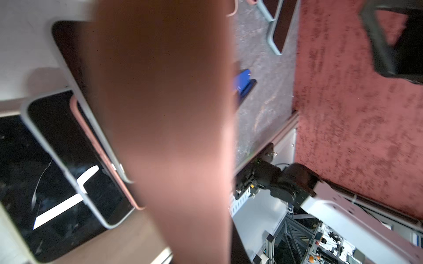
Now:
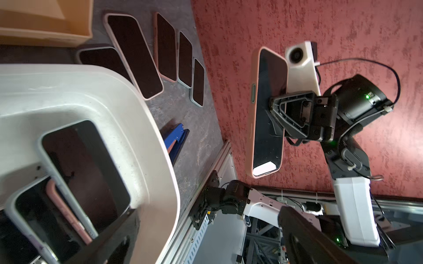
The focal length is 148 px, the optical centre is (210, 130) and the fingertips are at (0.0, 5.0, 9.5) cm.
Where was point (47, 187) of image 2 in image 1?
[70, 102]
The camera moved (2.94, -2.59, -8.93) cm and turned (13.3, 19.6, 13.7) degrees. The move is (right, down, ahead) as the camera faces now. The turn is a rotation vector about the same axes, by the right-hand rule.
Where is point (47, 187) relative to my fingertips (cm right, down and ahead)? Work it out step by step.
Match in image 1: (70, 102)
Lens distortion: small
Without the rotation = (70, 102) rotated by (-13.3, -19.6, -13.7) degrees = (-84, 194)
Shift in x = -84 - 47 = -131 px
Pixels from centre = -84 - 210 = -294 px
Depth = (focal length · move right - pixels from centre · move ahead) / shift = (148 · 2.94 - (-294) · (-8.93)) / (-131) = (435.12 - 2625.42) / (-131) = -2190.3 / (-131) = 16.7 cm
Right of the camera ≈ -18.4 cm
Down from the camera ≈ 6.0 cm
From the fingertips = (right, down, depth) - fingertips = (-18.4, 6.0, 16.7) - (0.0, 5.0, 9.5) = (-18.4, 1.0, 7.2) cm
Between the fingers? no
